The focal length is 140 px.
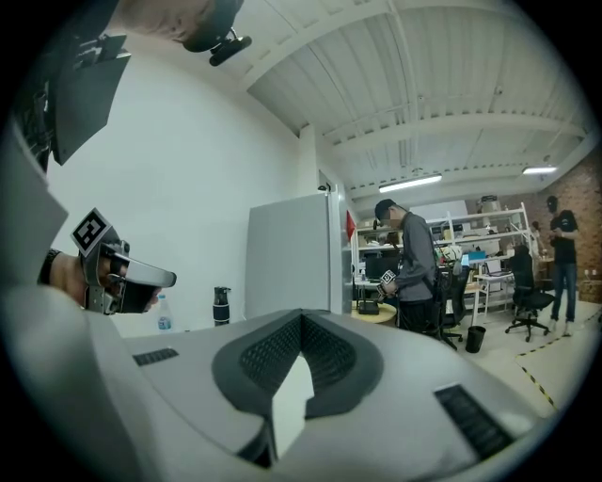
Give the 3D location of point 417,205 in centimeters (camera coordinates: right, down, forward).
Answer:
(292.8, -79.6, 292.0)

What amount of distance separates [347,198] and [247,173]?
2.762 m

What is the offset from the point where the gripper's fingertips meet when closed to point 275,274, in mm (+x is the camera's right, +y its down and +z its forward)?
(-121, 136, 599)

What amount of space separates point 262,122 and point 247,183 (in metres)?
0.757

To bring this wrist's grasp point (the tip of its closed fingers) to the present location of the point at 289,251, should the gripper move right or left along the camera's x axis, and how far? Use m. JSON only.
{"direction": "left", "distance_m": 0.047}

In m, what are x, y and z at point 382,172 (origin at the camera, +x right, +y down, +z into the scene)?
(1.727, -1.361, 2.590)

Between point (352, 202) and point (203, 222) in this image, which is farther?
point (352, 202)

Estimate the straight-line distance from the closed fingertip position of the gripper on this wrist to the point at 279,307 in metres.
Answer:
0.642

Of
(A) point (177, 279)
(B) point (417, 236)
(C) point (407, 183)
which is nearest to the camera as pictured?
(A) point (177, 279)

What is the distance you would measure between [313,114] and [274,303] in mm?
2097

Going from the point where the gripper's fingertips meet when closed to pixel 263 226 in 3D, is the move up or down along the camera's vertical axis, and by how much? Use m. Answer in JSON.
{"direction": "up", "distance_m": 0.116}

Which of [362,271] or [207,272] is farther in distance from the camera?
[362,271]

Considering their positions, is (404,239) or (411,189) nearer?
(404,239)

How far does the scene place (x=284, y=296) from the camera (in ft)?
2.183

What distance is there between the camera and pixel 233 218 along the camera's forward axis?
34.85 inches

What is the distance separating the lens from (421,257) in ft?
2.454

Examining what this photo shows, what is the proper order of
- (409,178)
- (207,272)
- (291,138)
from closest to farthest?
(207,272), (291,138), (409,178)

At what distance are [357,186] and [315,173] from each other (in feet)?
7.518

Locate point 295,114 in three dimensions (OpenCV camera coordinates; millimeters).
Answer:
(-55, -1574, 1479)

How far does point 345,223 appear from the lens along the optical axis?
72.1 cm

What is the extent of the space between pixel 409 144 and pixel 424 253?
2112mm

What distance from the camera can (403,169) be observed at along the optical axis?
2.371 metres

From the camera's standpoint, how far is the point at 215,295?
70.2 centimetres

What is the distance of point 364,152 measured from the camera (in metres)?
2.078

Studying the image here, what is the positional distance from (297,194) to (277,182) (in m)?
0.321

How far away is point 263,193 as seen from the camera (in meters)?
1.125

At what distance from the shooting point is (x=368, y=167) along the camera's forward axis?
2.477 m
